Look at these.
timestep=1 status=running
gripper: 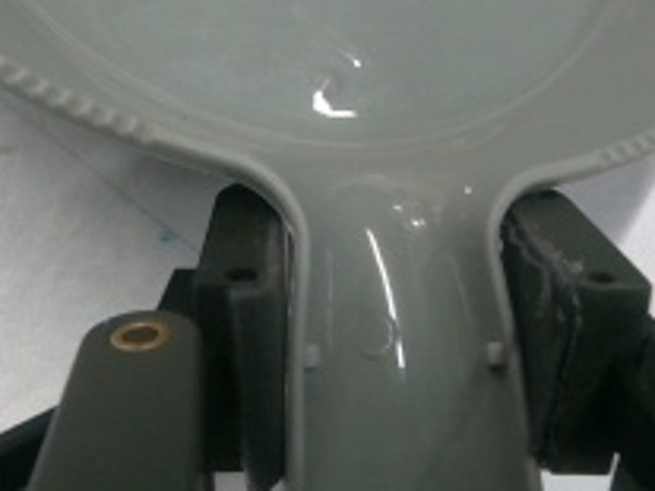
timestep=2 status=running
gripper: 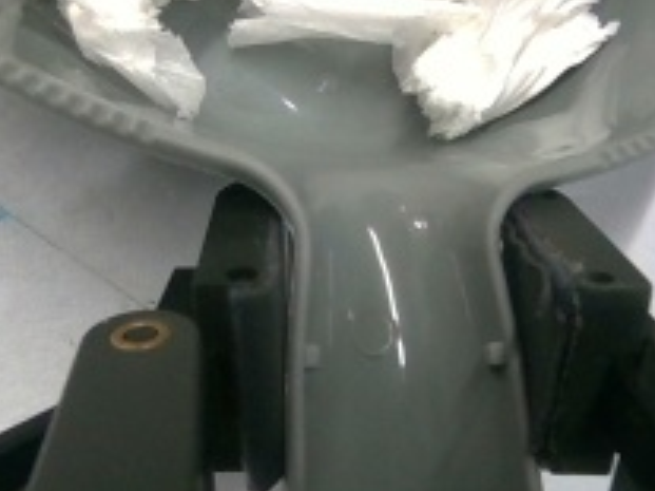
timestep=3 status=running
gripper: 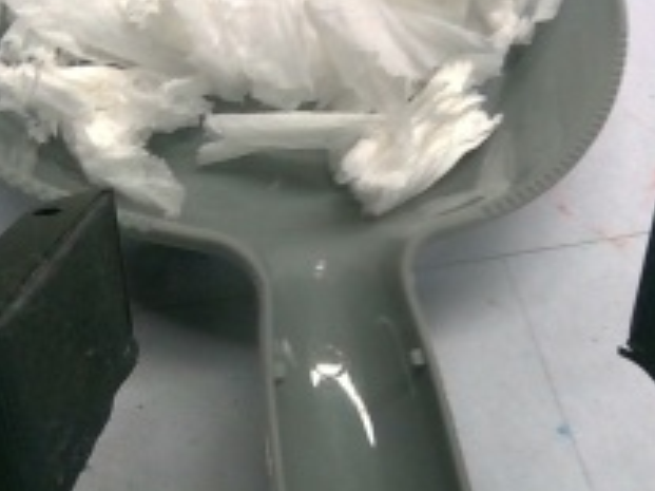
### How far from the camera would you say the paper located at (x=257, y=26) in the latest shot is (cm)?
15.3

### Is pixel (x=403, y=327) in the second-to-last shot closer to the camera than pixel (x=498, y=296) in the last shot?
yep

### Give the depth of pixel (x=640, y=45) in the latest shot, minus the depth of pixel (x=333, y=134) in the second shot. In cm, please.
8.3

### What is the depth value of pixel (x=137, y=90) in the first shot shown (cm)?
11.6

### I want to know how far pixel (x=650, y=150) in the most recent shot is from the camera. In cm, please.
18.6

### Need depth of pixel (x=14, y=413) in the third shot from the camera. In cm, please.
7.0

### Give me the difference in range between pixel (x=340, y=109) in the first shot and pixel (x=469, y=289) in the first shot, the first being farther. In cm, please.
2.9

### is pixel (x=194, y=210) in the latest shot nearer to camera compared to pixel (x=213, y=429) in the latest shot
nope

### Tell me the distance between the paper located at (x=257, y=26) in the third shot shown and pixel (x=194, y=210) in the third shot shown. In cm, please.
4.2

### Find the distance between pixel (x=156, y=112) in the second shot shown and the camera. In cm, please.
11.5

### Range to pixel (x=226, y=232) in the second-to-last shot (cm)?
9.3

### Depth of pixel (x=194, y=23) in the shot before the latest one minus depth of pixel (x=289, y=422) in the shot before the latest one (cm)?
3.9

